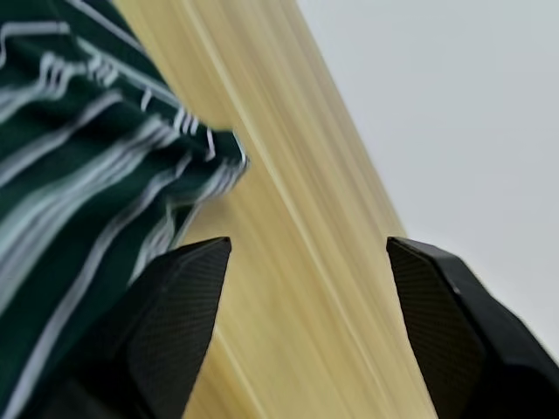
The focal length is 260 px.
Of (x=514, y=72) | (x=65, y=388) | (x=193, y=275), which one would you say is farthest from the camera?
(x=514, y=72)

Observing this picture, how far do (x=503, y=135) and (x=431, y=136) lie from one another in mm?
103

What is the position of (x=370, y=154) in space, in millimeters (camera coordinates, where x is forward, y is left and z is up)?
(513, -171, 136)

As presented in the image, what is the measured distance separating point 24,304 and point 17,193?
5.0cm

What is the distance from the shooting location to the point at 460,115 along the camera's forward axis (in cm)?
43.4

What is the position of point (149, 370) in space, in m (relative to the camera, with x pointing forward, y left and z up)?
(0.055, 0.028, -0.031)

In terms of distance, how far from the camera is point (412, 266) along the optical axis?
0.255 feet

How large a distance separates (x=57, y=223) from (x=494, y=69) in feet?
1.837

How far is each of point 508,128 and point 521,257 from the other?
0.221 meters

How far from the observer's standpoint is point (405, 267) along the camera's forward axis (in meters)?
0.083

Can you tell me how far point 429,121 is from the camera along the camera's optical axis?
454 millimetres

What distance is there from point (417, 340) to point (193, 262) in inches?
2.63

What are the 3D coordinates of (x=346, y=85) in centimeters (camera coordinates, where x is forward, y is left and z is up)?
(49.1, -11.8, 25.7)

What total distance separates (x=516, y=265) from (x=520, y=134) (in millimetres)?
223

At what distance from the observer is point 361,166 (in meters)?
0.508

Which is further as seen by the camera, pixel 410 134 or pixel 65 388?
pixel 410 134

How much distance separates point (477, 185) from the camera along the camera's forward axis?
1.488 feet

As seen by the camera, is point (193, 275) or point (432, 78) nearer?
point (193, 275)

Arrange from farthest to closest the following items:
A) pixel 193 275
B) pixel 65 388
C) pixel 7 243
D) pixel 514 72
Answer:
pixel 514 72 → pixel 7 243 → pixel 193 275 → pixel 65 388

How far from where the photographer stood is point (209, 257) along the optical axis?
3.26 inches

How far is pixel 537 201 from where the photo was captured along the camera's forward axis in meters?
0.426

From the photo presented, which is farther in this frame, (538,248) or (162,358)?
(538,248)

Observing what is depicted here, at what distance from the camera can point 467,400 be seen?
56mm
